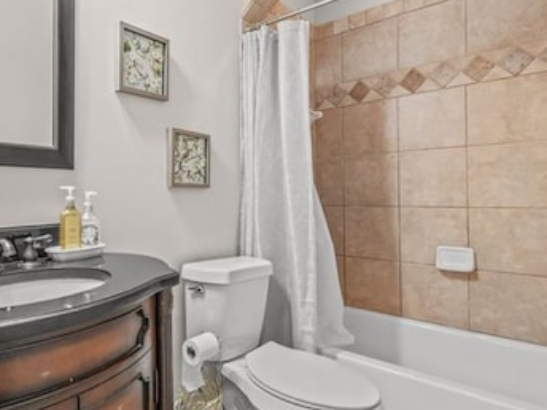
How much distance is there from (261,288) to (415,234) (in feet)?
3.81

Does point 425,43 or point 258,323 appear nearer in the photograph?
point 258,323

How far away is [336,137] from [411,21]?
0.77 metres

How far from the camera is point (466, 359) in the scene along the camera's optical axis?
2.34m

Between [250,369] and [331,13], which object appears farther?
[331,13]

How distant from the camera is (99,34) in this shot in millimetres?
1360

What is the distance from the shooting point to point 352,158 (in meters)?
2.75

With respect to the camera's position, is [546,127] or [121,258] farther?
[546,127]

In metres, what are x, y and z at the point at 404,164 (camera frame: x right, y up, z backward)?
(0.72, 0.24, -2.59)

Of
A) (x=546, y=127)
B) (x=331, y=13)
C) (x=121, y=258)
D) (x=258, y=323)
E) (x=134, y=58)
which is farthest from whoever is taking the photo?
(x=331, y=13)

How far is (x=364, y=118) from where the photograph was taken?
2.70 meters

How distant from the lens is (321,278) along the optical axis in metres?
2.02

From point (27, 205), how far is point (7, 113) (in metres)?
0.29

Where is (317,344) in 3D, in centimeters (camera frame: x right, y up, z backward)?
(17, -63, -197)

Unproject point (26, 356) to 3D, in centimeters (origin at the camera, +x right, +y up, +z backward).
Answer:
(-40, -25, -61)

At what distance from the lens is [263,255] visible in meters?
2.00

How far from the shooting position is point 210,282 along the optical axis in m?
1.61

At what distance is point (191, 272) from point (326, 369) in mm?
619

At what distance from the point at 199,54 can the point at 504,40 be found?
5.15 feet

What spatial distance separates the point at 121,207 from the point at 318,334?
3.58ft

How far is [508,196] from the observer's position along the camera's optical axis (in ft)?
7.66

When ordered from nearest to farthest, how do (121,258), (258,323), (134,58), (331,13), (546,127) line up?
1. (121,258)
2. (134,58)
3. (258,323)
4. (546,127)
5. (331,13)

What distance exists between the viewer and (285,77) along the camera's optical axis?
195 cm
